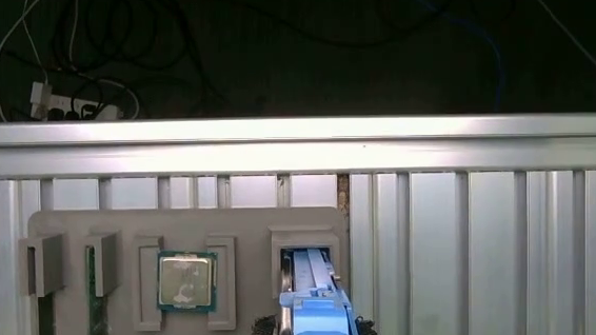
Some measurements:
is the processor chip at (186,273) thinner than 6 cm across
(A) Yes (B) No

(A) Yes

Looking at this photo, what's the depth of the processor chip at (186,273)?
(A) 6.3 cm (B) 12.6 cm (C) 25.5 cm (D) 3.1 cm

(C) 25.5 cm

